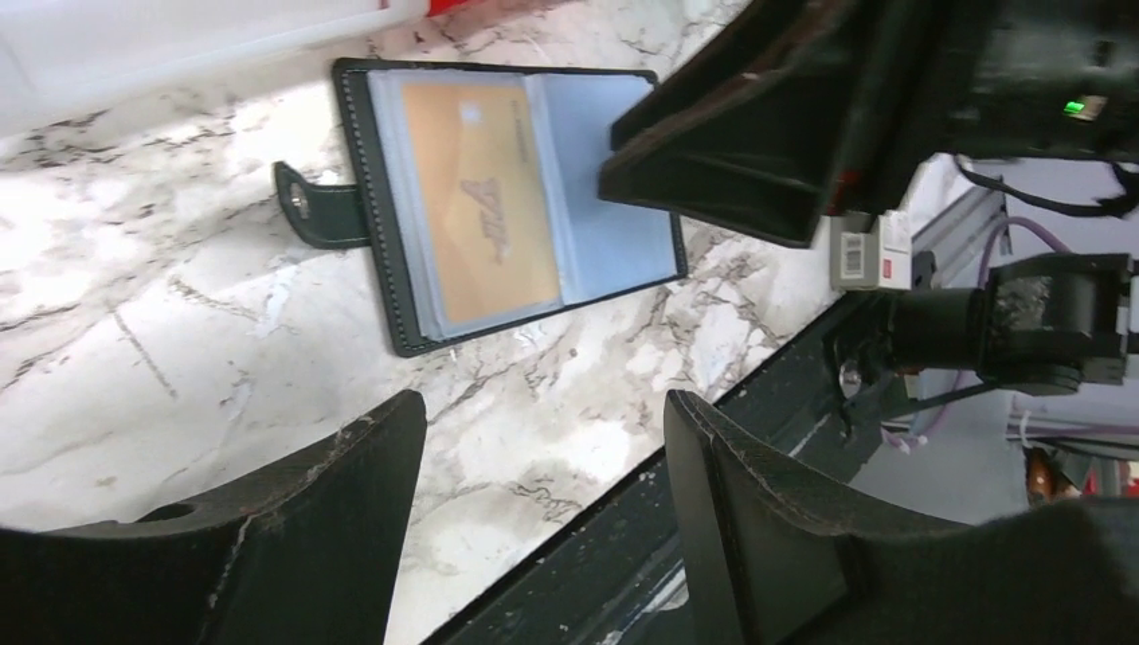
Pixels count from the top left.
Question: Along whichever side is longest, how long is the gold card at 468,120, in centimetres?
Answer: About 9.0cm.

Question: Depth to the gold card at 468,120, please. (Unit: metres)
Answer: 0.227m.

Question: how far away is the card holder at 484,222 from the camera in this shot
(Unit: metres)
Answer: The depth is 0.233m.

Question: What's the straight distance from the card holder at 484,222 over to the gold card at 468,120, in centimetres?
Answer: Around 4.0cm.

